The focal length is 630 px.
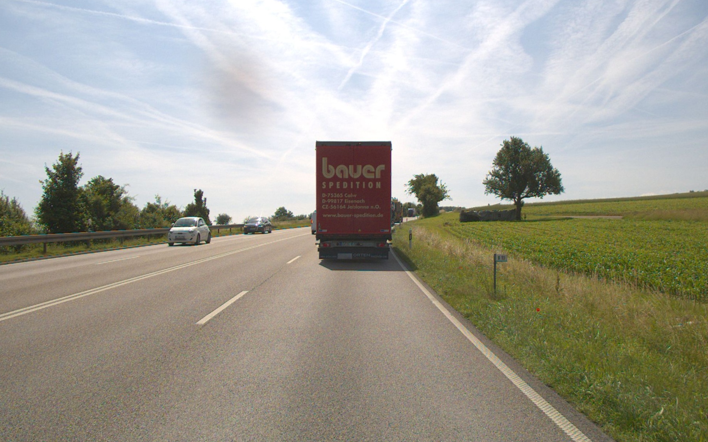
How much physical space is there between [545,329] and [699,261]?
18.6 metres

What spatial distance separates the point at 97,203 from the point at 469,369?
34.2 meters

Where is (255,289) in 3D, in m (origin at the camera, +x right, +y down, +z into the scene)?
(-2.09, 1.39, 13.42)

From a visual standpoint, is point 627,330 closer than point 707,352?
No

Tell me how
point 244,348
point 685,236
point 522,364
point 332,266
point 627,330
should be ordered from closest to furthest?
point 522,364 → point 244,348 → point 627,330 → point 332,266 → point 685,236

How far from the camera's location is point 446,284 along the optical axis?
1439 cm

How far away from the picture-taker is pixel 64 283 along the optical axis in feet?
49.6

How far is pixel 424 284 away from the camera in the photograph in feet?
47.9

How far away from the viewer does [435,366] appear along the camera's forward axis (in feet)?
21.7

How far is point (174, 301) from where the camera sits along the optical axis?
11.6m

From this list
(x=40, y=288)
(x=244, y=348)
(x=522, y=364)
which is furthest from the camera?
(x=40, y=288)

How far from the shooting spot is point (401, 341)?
25.7ft

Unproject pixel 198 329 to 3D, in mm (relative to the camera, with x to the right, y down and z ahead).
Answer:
(-2137, 1421, 8654)

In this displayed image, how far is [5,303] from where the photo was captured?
1147 cm

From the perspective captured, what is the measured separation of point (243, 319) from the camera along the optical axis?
373 inches

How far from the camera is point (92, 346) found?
24.7ft

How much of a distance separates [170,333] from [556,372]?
4.90 m

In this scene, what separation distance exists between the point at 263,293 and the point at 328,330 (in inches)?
171

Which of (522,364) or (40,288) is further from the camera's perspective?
(40,288)

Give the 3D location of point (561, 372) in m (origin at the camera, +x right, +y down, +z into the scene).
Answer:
(2.01, 1.40, 6.11)

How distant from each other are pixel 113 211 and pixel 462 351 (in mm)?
35815

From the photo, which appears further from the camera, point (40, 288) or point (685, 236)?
point (685, 236)

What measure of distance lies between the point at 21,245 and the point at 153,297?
14077 mm
